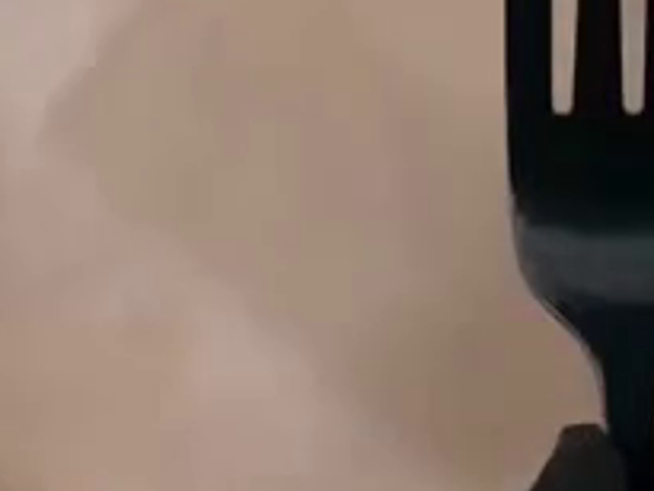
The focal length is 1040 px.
In this image, the depth of the dark fork located at <633, 189> is roughly four inches.
The 3D distance between the surface at <435, 218> and the surface at <285, 310> comes to one inch.
The segment joining the surface at <65, 422> and the surface at <642, 403> has a length of four inches.
Measured point to point, the surface at <14, 212> and the dark fork located at <633, 189> are four inches apart.
Along the camera's viewing axis, the surface at <409, 294> is six inches out.
The surface at <435, 218> appears at a camera distance of six inches.
